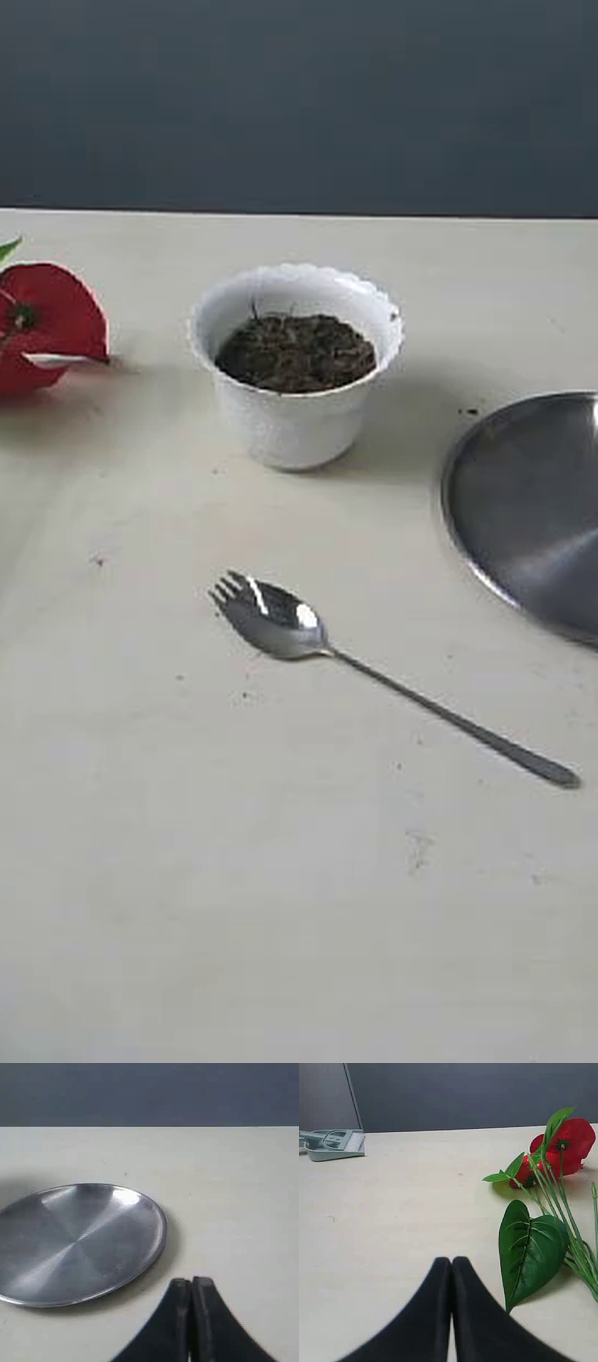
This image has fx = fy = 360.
### How far sideways must you move the gripper to be aligned with the round steel plate at <70, 1244> in millimeters? No need to be exact.
130 mm left

### In the approach direction, what's the distance between the fingertips and the round steel plate at <70, 1244> in millimeters? No need to be exact.
~255 mm

